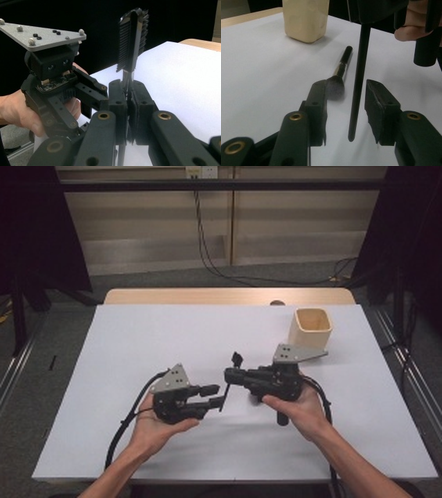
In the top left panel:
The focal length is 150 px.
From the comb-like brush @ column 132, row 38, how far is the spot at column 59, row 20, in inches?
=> About 39.7in.
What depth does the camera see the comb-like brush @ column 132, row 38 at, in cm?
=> About 7.9cm.
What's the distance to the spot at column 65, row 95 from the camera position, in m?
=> About 0.190m.
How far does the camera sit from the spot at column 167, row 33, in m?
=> About 1.380m.
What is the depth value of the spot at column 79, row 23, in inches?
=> About 39.6in.
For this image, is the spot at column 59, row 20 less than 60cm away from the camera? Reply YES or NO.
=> NO.
